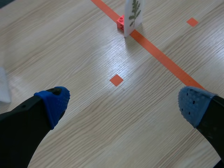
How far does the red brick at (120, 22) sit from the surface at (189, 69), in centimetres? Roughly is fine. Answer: approx 18 centimetres
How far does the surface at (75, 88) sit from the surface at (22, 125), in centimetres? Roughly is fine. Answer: approx 22 centimetres
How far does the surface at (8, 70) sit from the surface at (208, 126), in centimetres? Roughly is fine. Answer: approx 39 centimetres
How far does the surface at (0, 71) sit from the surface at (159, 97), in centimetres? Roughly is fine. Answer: approx 35 centimetres
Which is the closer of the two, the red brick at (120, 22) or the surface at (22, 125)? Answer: The nearer one is the surface at (22, 125).
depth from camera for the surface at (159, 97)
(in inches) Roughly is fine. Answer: Close to 10 inches.
